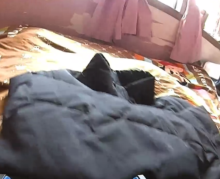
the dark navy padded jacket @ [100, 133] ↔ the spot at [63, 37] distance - 78.1cm
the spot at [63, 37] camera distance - 85.3cm
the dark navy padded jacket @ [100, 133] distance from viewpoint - 20.3cm
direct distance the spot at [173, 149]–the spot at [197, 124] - 20.1cm
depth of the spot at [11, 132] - 16.2cm
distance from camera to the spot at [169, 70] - 115.9cm
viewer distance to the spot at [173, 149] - 21.0cm
